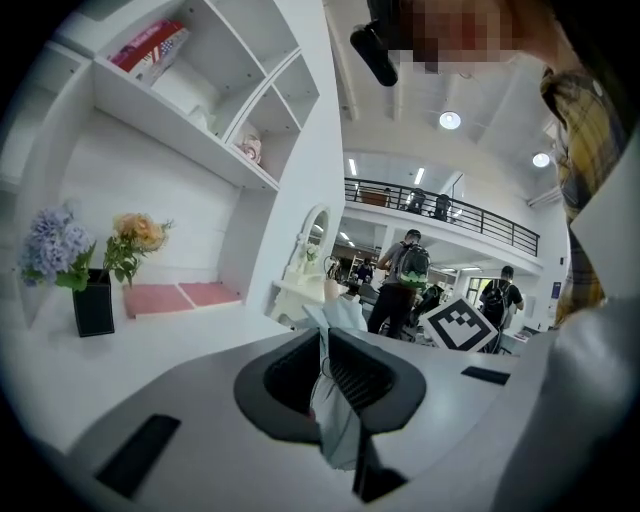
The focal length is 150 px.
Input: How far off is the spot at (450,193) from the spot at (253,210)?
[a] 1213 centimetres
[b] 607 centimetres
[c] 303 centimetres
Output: b
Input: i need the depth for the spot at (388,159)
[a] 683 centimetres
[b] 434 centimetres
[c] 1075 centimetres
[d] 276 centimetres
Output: b
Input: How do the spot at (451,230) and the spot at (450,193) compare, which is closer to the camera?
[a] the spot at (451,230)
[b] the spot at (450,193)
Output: a
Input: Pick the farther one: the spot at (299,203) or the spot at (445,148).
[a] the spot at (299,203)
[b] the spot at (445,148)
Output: b
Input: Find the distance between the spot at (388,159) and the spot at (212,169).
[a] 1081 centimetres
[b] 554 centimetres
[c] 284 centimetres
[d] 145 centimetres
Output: b
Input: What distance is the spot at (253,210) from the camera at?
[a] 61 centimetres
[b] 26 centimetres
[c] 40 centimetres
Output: a
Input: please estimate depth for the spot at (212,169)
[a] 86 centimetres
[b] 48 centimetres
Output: b
